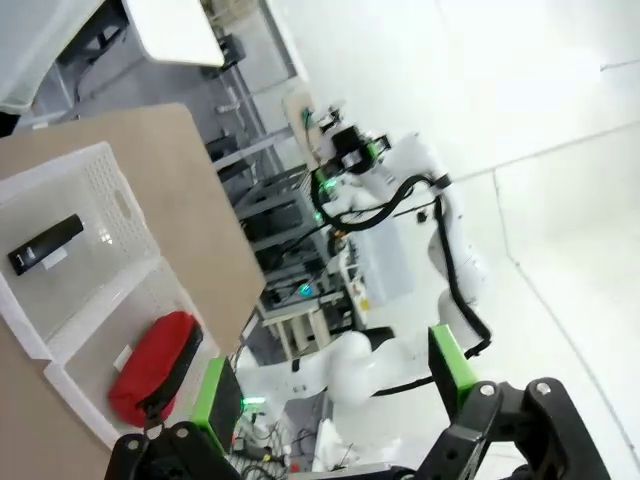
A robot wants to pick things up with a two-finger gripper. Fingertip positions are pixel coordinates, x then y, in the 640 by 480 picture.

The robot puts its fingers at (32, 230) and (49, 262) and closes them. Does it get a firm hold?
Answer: Yes

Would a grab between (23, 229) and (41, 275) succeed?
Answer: Yes

